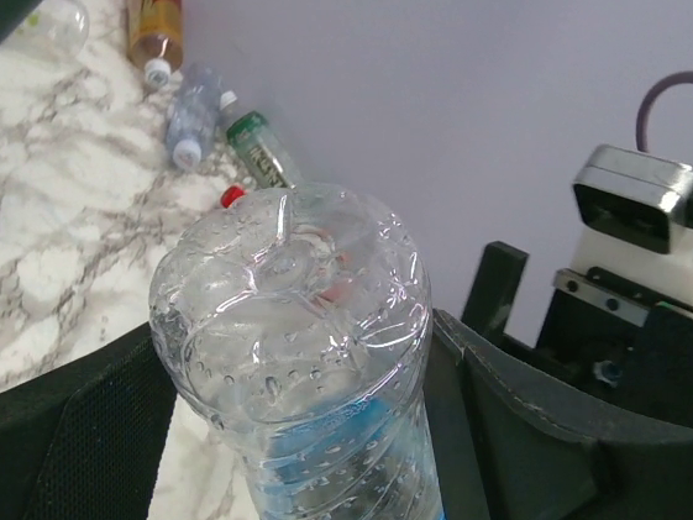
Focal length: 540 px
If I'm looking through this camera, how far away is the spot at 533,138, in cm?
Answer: 71.4 centimeters.
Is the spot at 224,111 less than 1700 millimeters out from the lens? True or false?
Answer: True.
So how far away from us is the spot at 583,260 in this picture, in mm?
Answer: 267 millimeters.
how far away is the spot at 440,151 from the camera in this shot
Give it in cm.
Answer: 75.4 centimeters.
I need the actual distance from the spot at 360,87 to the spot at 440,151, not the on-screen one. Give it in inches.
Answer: 5.7 inches.
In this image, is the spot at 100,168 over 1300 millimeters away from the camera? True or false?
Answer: False.
